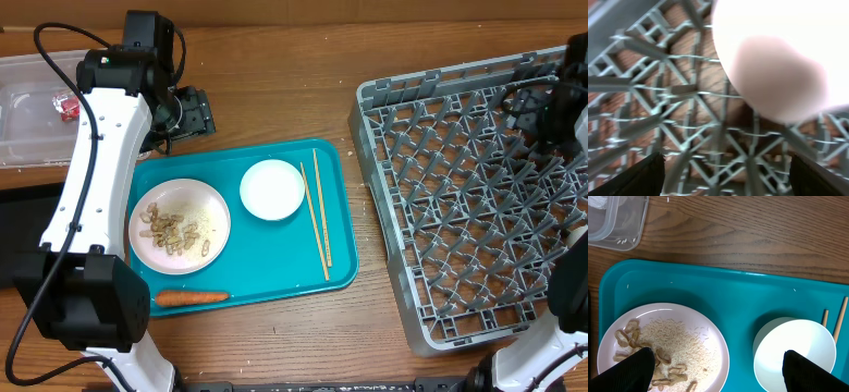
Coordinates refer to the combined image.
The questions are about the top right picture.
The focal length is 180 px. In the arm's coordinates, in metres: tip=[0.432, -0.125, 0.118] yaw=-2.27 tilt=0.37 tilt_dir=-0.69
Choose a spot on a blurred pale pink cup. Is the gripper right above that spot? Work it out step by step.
Blurred pale pink cup: at (802, 49)
Going straight down, the gripper lands at: (727, 120)
Offset right in the image ≈ 0.051 m
Offset up in the image ≈ 0.067 m
Image right, in the arm's axes = (cos(yaw), sin(yaw)) = (cos(-2.27), sin(-2.27)) = (-0.644, -0.765)
Image up, in the arm's axes = (-sin(yaw), cos(yaw)) = (0.765, -0.644)
Move = offset right × image right + offset up × image up = 0.051 × (-0.644, -0.765) + 0.067 × (0.765, -0.644) = (0.018, -0.082) m
Target = tip + move = (0.432, -0.125) + (0.018, -0.082) = (0.450, -0.207) m
Distance to move = √(0.018² + (-0.082)²) = 0.084 m
Lined up (within 0.02 m)? 0.084 ≥ 0.02, so no
